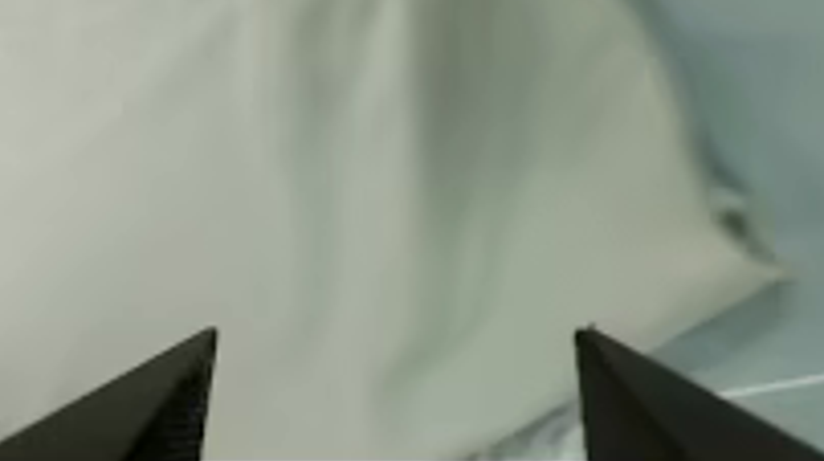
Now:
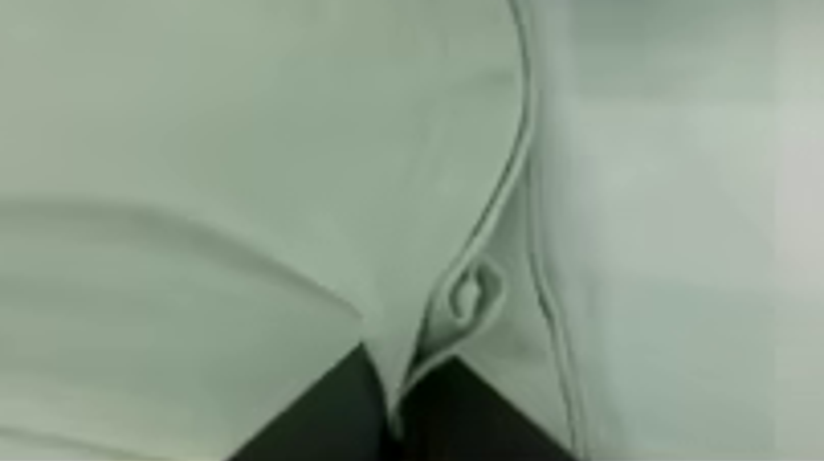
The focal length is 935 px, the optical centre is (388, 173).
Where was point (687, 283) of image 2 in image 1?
out of view
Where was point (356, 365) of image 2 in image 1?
on the gripper
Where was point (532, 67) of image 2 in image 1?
out of view
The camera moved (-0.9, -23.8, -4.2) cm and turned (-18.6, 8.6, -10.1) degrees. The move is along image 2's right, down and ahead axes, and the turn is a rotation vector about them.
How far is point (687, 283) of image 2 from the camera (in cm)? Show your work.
In image 1: out of view, so can't triangulate
Depth by eye ≈ 20.2 cm
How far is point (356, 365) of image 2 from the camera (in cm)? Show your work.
In image 1: it moves with the camera, so can't triangulate
Depth by eye ≈ 17.3 cm
